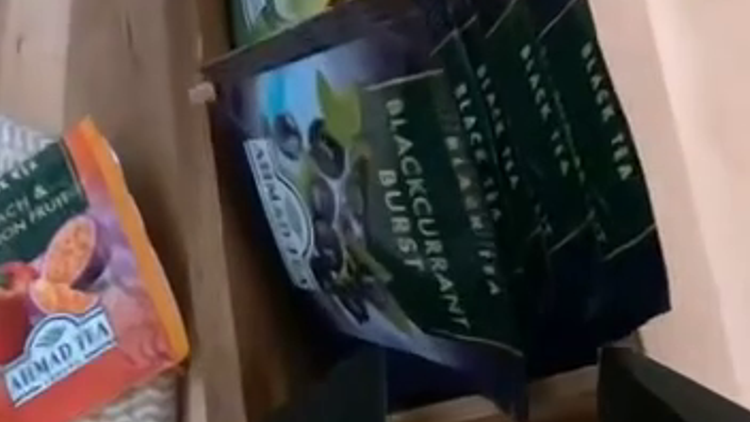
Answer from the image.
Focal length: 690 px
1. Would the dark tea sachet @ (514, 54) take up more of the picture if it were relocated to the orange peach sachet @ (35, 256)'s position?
no
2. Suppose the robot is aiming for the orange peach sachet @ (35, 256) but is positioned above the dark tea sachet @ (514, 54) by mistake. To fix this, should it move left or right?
left
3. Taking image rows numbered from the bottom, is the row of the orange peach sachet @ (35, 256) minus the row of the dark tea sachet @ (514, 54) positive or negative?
negative
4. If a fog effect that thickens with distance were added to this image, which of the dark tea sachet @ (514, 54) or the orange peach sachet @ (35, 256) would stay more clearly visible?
the dark tea sachet
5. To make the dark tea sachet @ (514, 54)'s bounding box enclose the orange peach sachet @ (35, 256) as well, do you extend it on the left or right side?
left
